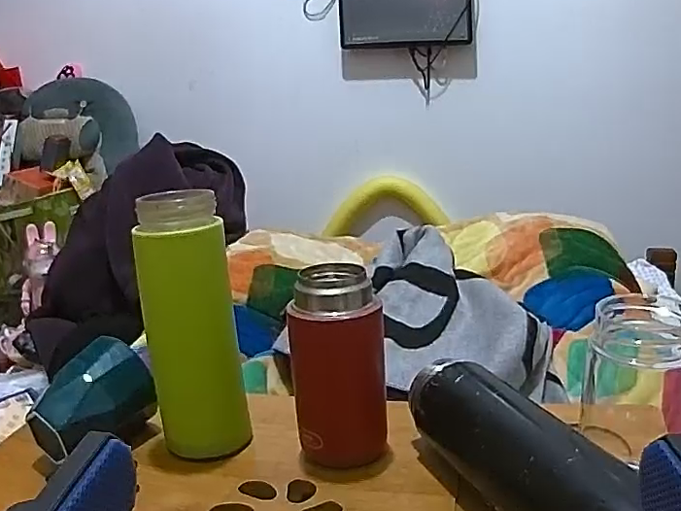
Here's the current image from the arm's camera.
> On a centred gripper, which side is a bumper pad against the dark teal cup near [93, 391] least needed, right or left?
right
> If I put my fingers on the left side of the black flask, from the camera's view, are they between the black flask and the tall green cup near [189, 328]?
yes
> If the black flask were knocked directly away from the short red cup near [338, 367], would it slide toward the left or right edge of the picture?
right
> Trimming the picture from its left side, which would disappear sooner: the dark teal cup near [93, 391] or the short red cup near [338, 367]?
the dark teal cup
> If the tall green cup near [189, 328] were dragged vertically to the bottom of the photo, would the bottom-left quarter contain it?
yes
